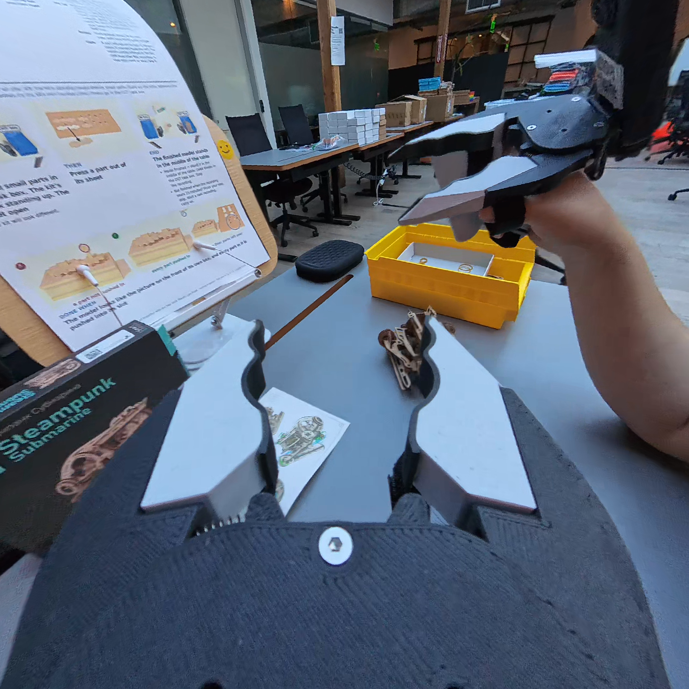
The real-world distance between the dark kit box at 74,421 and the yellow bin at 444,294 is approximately 53.8 cm.
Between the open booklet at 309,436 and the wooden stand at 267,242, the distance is 32.0 cm.
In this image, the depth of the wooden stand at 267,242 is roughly 48.2 cm.
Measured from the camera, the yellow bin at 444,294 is 54.1 cm away.
